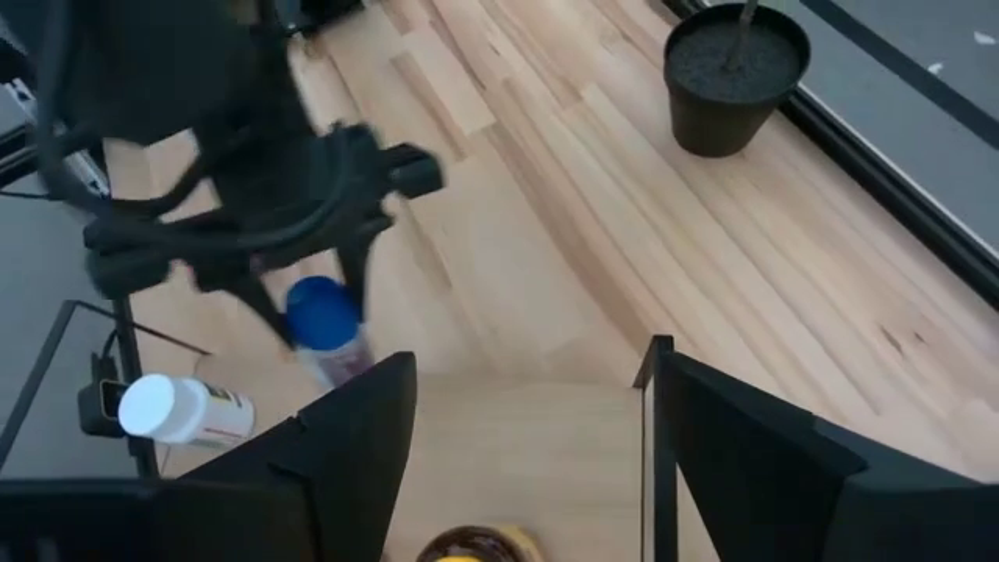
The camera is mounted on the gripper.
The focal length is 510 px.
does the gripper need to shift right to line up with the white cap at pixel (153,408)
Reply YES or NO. NO
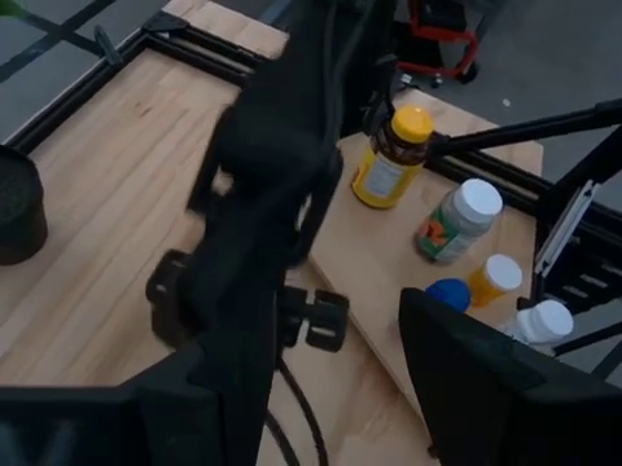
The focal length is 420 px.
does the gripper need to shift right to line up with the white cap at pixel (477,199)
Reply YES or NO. YES
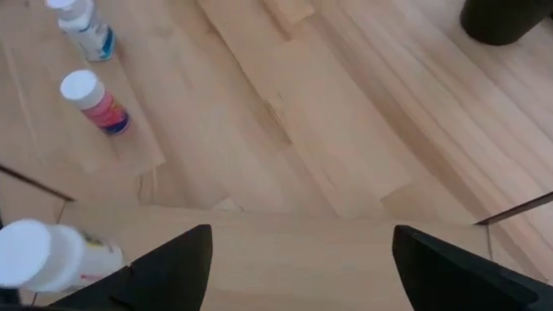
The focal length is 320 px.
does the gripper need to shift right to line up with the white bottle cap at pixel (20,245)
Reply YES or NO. NO
